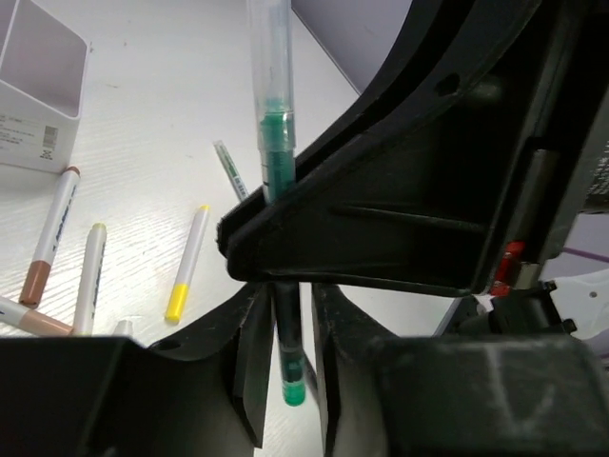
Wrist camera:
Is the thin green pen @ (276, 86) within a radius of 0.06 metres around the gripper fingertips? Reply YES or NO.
NO.
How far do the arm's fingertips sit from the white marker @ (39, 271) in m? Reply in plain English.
My estimate: 0.221 metres.
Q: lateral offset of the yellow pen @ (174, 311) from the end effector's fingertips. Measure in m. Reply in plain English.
Best guess: 0.104 metres left.
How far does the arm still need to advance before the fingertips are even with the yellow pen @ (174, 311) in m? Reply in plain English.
Around 0.063 metres to go.
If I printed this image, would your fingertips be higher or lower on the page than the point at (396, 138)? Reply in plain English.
The fingertips are lower in the image.
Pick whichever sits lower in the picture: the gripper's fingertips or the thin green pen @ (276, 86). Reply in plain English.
In the picture, the gripper's fingertips appear lower than the thin green pen @ (276, 86).
